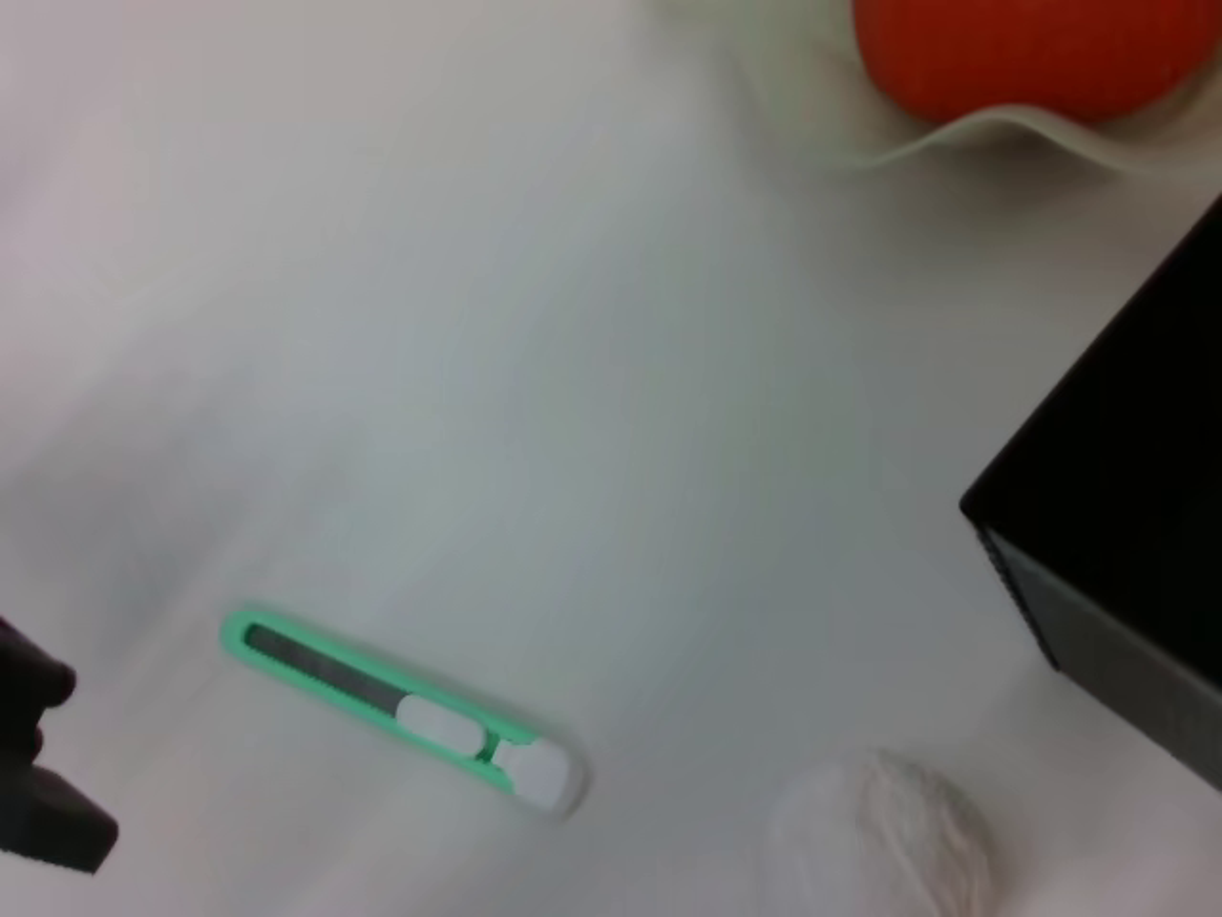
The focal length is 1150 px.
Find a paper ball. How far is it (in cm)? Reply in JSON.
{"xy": [883, 833], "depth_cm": 25.1}
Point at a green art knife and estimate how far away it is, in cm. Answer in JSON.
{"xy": [401, 713], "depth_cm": 30.2}
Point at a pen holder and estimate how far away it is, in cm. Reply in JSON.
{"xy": [1127, 554], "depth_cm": 24.5}
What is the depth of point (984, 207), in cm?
29.5
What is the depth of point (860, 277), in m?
0.30
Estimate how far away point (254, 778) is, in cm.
32.4
